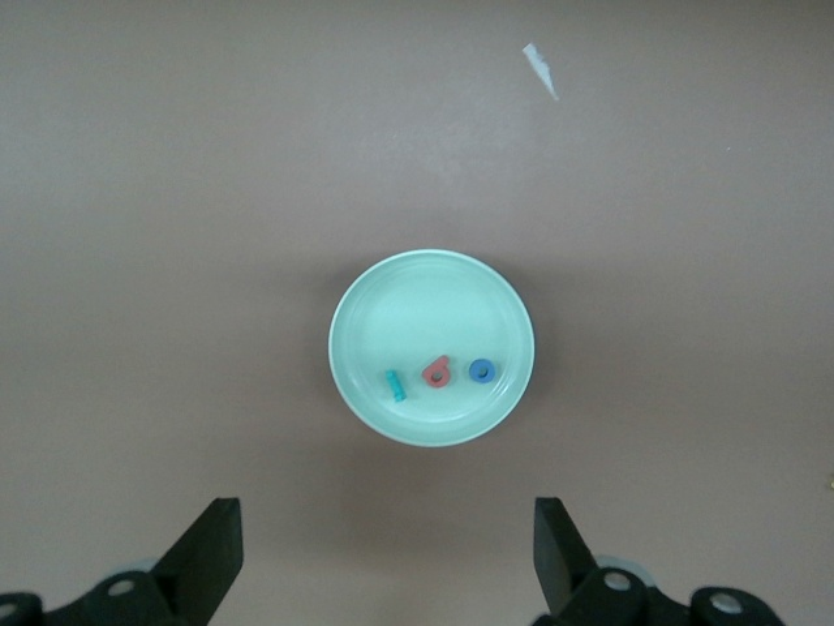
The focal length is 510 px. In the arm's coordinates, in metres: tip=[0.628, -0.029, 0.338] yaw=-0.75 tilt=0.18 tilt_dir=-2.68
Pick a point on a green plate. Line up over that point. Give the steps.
Green plate: pixel (424, 305)
Where the gripper would land: (433, 291)
Offset right in the image ≈ -0.010 m
Offset up in the image ≈ -0.015 m
Image right, in the arm's axes = (cos(yaw), sin(yaw)) = (cos(-0.75), sin(-0.75)) = (0.732, -0.682)
Image up, in the arm's axes = (-sin(yaw), cos(yaw)) = (0.682, 0.732)
Move = offset right × image right + offset up × image up = -0.010 × (0.732, -0.682) + (-0.015) × (0.682, 0.732) = (-0.018, -0.004) m
Target = tip + move = (0.628, -0.029) + (-0.018, -0.004) = (0.610, -0.033) m
Length of the move = √((-0.018)² + (-0.004)²) = 0.018 m
Lined up before moving (within 0.02 m)? 0.018 < 0.02, so yes
